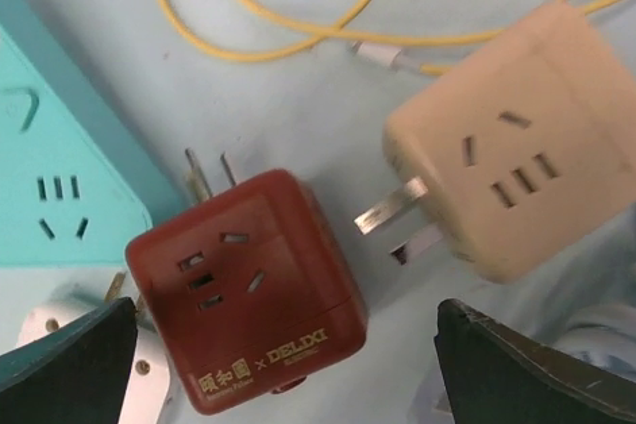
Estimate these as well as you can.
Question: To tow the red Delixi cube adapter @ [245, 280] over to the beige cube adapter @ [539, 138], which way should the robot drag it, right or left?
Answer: right

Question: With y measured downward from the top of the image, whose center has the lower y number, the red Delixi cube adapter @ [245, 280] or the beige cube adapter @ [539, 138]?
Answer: the beige cube adapter

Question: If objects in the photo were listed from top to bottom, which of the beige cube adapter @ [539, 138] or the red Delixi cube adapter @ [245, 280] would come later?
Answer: the red Delixi cube adapter

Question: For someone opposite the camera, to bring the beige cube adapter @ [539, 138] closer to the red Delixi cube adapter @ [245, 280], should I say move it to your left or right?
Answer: right

